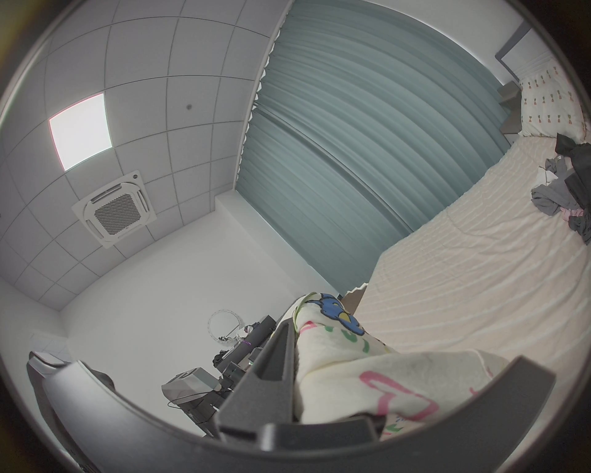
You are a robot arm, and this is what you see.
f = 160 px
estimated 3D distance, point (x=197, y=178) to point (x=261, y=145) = 112 cm
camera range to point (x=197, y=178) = 215 cm
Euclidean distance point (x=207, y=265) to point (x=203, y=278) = 23 cm
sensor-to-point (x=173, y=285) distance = 205 cm
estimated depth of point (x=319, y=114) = 143 cm
